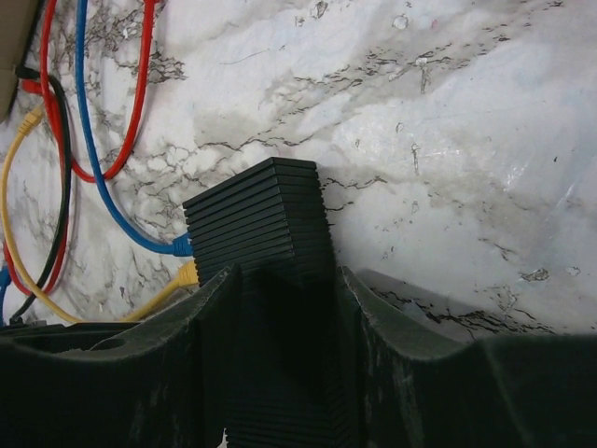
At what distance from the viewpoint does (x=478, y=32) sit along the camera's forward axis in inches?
4.77

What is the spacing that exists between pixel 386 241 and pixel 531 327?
0.056m

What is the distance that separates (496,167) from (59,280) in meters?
0.412

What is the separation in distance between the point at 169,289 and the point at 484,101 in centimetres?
19.9

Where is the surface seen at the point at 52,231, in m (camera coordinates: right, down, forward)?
(-0.263, 0.005, 0.382)

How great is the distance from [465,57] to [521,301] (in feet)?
0.273

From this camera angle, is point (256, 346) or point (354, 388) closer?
point (354, 388)

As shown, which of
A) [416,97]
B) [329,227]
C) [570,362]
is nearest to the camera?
[570,362]

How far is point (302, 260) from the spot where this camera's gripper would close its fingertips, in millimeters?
13

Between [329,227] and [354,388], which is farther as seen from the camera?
[329,227]

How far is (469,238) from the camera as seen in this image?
4.92 inches

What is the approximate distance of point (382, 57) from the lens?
0.143m

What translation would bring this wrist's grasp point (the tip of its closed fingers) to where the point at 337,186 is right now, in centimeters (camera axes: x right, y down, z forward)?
(2.1, -3.7, 0.9)

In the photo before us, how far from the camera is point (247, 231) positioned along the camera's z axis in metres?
0.154

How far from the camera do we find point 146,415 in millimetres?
61

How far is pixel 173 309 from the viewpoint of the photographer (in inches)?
3.86

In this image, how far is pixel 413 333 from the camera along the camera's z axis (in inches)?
3.10

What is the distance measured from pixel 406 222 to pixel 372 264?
2.2cm

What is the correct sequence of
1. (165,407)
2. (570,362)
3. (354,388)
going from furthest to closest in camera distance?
(354,388) > (165,407) > (570,362)

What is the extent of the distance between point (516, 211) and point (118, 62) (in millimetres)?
294

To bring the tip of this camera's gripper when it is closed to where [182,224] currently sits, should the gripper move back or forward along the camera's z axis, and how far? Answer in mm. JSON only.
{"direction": "forward", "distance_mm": 83}

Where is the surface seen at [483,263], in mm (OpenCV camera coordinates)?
(61, 12, 122)

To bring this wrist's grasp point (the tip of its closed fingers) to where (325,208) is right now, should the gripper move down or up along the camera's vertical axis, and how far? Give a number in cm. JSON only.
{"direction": "up", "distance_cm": 2.7}

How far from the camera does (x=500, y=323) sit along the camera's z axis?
0.393ft

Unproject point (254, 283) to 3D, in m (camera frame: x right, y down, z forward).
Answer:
(-0.020, 0.024, 0.152)

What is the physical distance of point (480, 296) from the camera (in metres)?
0.123

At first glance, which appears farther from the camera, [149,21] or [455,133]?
[149,21]
